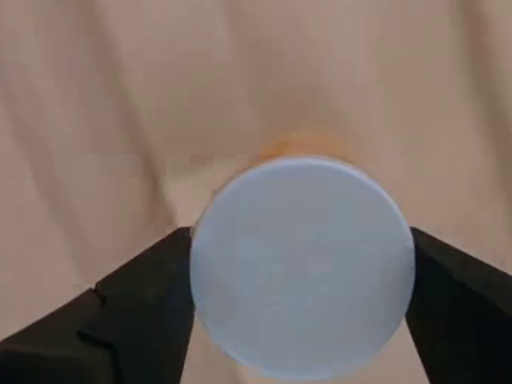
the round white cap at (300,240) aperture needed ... 4.1 centimeters
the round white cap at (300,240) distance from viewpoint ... 8.8 centimeters
